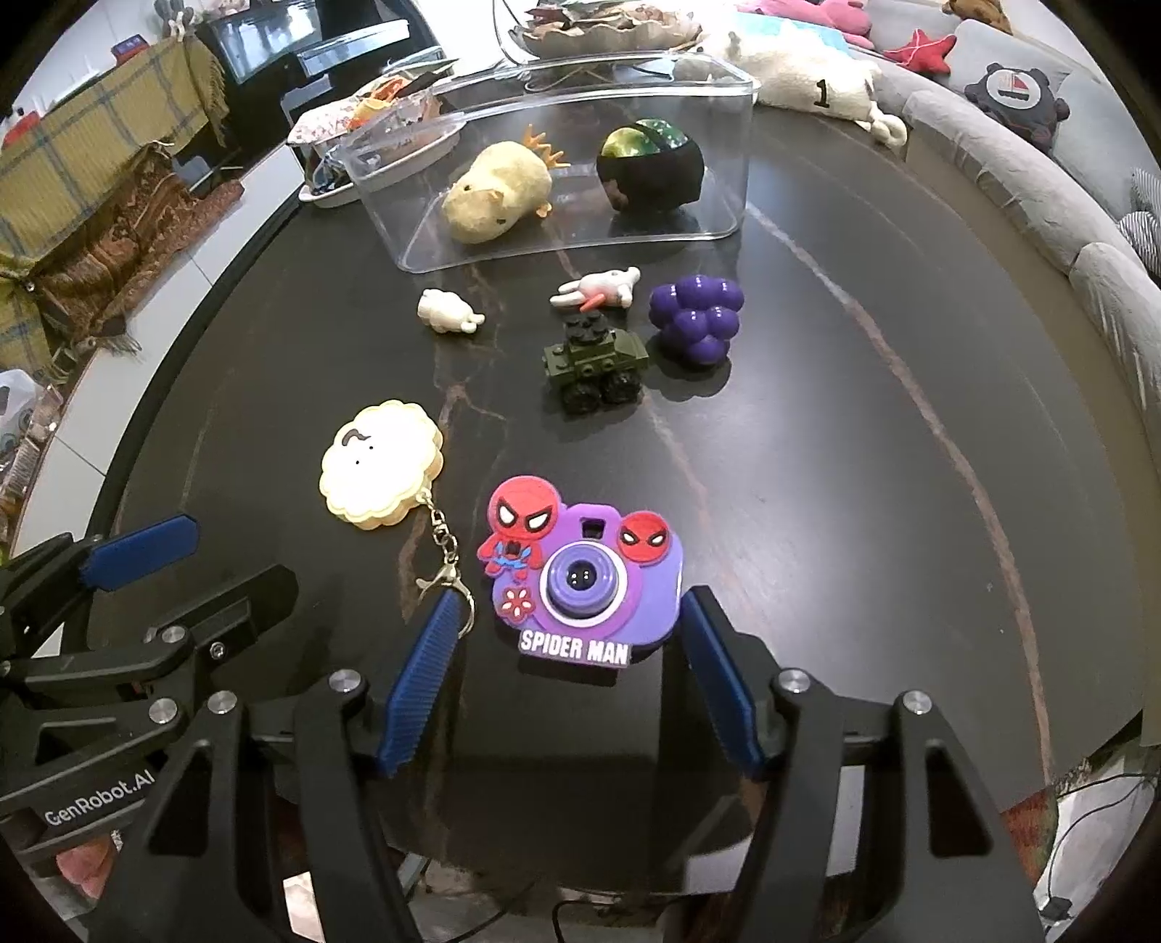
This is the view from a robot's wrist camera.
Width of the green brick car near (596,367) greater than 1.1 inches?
Yes.
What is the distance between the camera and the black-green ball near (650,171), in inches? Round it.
I'd estimate 7 inches.
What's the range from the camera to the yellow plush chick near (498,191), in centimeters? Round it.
It's about 20 centimeters away.
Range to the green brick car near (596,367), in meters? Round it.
About 0.16 meters.
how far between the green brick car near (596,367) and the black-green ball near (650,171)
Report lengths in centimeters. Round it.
Best guess: 12 centimeters.
